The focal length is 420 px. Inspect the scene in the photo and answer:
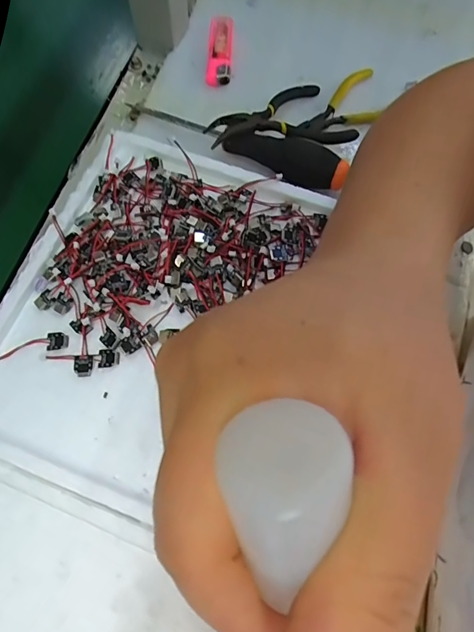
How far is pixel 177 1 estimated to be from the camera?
366 mm

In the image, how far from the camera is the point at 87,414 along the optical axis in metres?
0.269

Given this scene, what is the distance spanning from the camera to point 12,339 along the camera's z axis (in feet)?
0.934

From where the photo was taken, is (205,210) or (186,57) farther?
(186,57)

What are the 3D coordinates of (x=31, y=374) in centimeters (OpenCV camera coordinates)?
(-13.6, 3.9, 27.7)

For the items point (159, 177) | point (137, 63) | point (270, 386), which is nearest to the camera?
point (270, 386)

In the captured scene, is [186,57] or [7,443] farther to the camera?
[186,57]

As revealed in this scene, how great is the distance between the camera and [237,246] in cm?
29.8

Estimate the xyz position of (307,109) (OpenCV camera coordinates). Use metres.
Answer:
(0.064, -0.185, 0.374)

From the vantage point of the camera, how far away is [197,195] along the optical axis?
0.309 meters

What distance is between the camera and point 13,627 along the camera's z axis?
0.230 m

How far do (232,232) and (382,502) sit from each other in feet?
0.813

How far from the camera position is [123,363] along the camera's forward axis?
0.279 m

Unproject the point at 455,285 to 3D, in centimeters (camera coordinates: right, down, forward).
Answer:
(16.7, -2.3, 31.6)

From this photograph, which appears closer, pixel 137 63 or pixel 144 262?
pixel 144 262

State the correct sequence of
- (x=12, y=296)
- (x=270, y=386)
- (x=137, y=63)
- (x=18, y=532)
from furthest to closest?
(x=137, y=63), (x=12, y=296), (x=18, y=532), (x=270, y=386)

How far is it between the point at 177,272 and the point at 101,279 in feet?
0.179

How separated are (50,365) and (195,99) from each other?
266mm

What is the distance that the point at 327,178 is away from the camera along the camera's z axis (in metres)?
0.328

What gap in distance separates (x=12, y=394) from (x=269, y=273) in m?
0.191

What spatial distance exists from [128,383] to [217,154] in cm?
20.7

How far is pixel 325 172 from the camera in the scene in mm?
327

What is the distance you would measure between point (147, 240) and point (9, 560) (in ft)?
0.714
